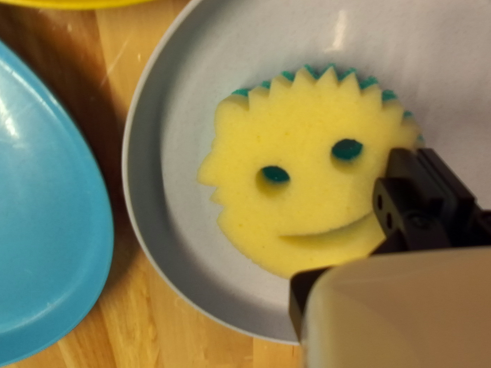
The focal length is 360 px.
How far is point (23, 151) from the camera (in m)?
0.187
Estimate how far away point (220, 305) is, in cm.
23.6
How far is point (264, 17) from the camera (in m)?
0.169
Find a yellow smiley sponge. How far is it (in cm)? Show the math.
Pixel: (309, 153)
Edge pixels: (264, 269), (337, 76)
Apparent size = sqrt((337 - 264)^2 + (269 - 76)^2) = 206 px
Actual size: about 9.7 cm
Depth = focal length * actual size / apparent size = 360 * 9.7 / 206 = 17.0 cm
